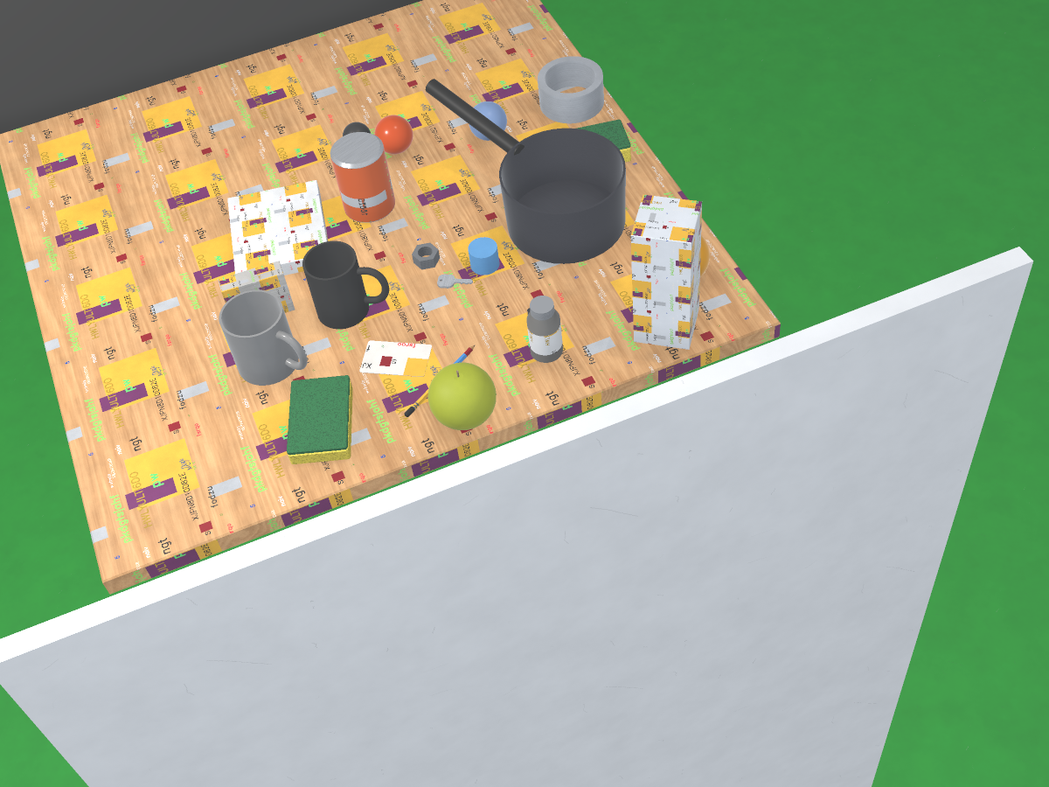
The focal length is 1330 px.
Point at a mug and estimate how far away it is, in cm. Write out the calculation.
Position in the image: (343, 290)
Edge pixels: (308, 251), (367, 314)
Apparent size = √((367 - 308)² + (314 - 251)²) = 86 px
Physical size ≈ 11.3 cm
Distance from the camera = focal length · physical size / apparent size = 1330 · 11.3 / 86 = 174.8 cm
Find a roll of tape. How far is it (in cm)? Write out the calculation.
Position in the image: (572, 101)
Edge pixels: (539, 91), (602, 88)
Apparent size = √((602 - 539)² + (91 - 88)²) = 63 px
Physical size ≈ 9.4 cm
Distance from the camera = focal length · physical size / apparent size = 1330 · 9.4 / 63 = 198.4 cm
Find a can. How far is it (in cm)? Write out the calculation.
Position in the image: (363, 177)
Edge pixels: (352, 132), (374, 222)
Apparent size = √((374 - 352)² + (222 - 132)²) = 93 px
Physical size ≈ 12.7 cm
Distance from the camera = focal length · physical size / apparent size = 1330 · 12.7 / 93 = 181.6 cm
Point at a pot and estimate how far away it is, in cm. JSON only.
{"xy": [554, 186], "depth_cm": 189.3}
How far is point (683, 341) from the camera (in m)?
1.679
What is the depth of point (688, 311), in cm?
163.3
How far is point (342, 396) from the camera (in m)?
1.654
